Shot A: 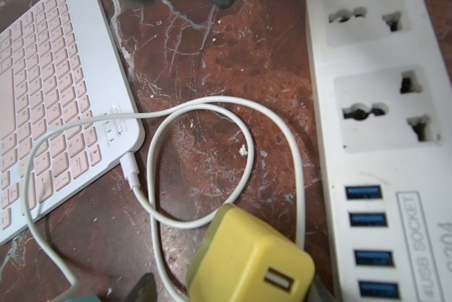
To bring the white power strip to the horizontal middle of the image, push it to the left.
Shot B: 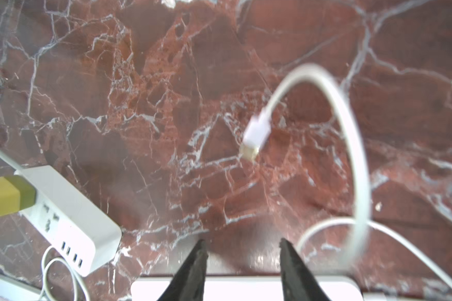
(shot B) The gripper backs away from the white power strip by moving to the right.
